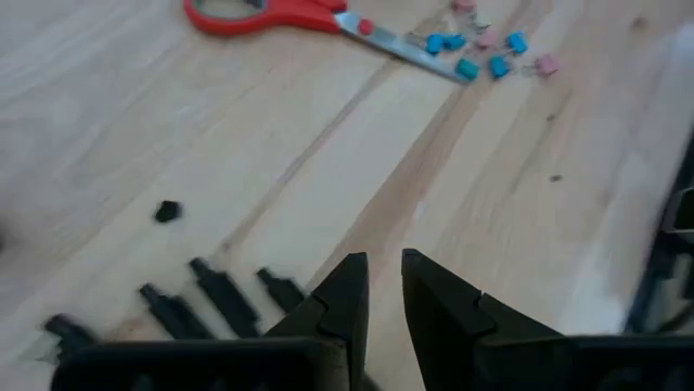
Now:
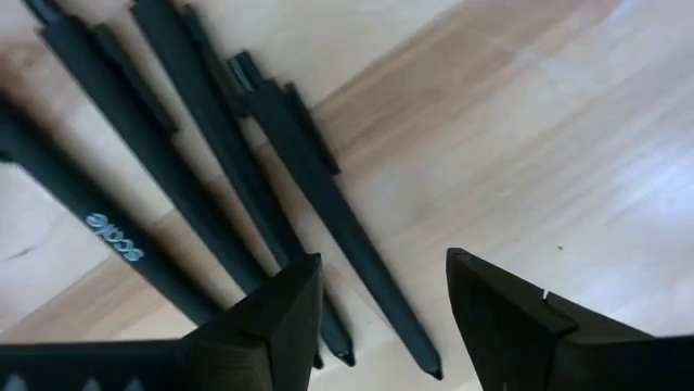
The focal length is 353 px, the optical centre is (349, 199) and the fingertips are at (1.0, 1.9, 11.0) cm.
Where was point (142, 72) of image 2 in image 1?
[196, 316]
